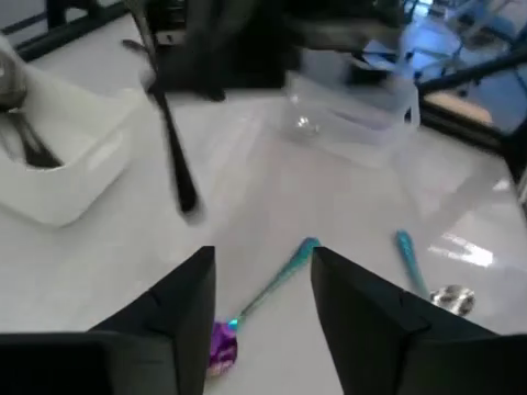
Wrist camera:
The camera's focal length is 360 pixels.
**gripper pushed 300 millimeters where it points... still short of the purple spoon?**
Nope

**My camera shows the purple spoon; should I move up or down in this frame to point straight at it?**
down

**how far sideways is the purple spoon from the tool tip
Answer in mm. No need to be exact. Number only. Count right as positive.**
-16

